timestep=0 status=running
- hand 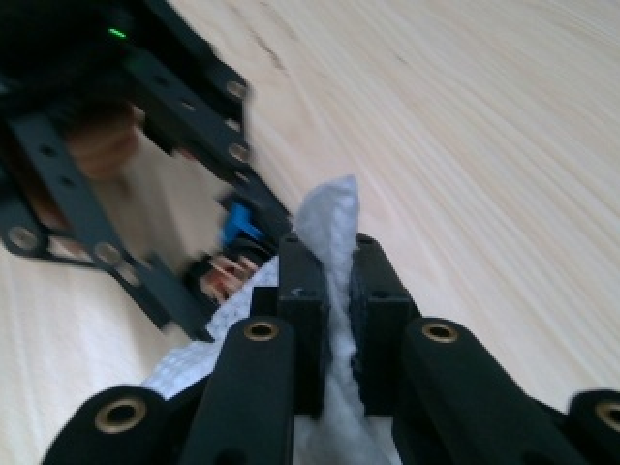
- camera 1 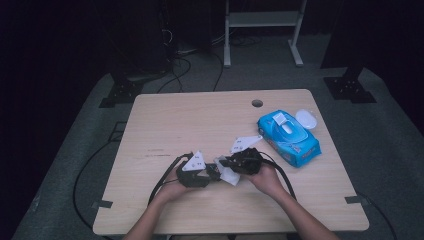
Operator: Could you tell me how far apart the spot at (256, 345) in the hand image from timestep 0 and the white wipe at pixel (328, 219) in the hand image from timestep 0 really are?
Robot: 3.5 cm
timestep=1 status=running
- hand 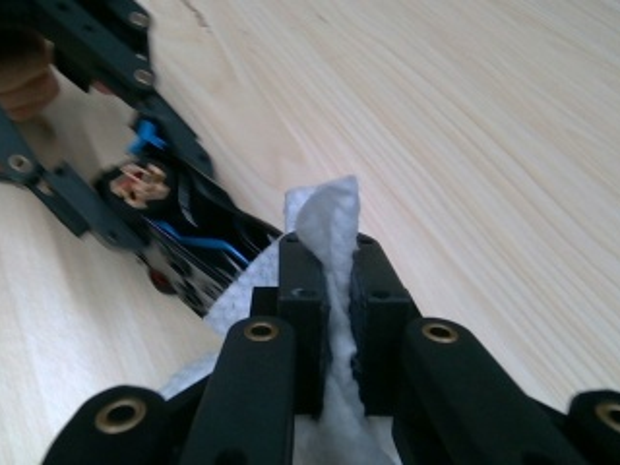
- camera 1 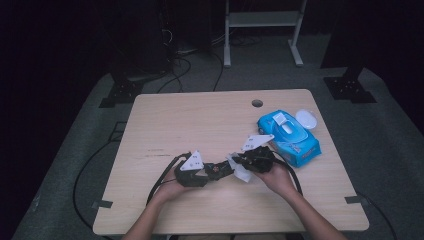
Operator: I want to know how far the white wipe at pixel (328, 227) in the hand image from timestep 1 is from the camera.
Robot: 9.1 cm
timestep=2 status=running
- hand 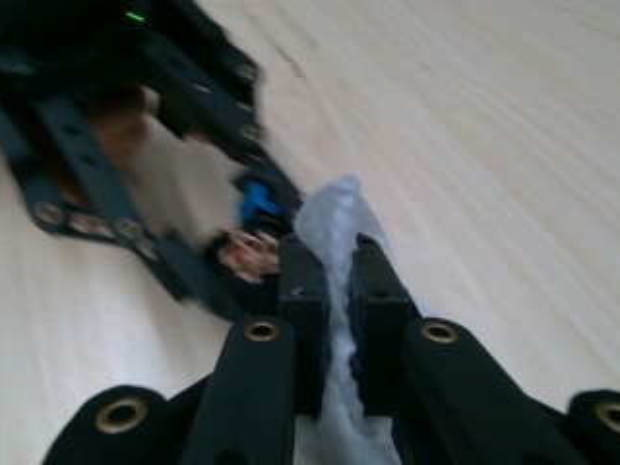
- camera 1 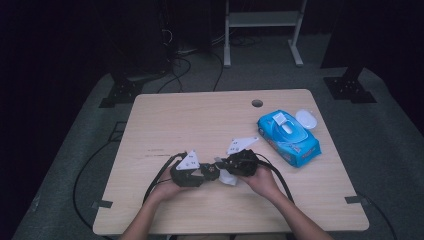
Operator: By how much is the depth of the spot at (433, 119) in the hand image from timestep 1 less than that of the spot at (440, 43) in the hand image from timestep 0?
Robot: 5.1 cm
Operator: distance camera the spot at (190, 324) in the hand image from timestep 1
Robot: 17.4 cm
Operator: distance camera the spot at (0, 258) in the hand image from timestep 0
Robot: 18.9 cm
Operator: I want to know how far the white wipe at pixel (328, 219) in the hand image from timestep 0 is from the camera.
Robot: 9.1 cm
